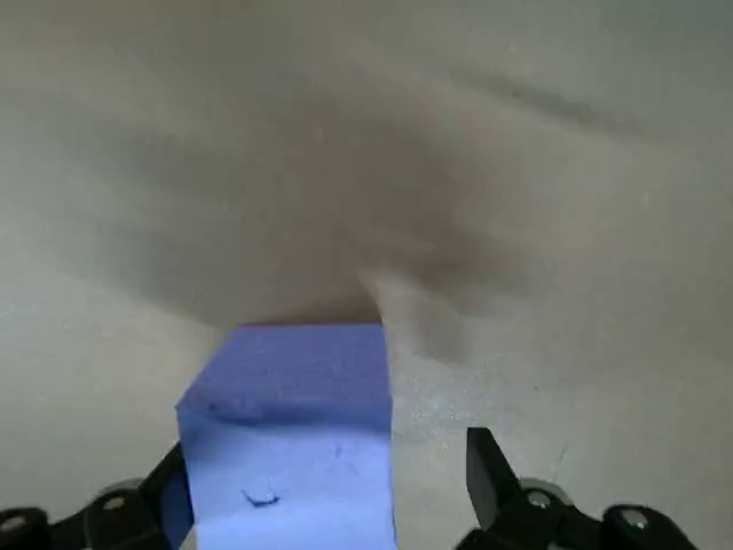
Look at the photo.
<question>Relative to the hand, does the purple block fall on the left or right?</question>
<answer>For the purple block, it's left.</answer>
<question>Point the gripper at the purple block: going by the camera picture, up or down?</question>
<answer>Move up in the image.</answer>
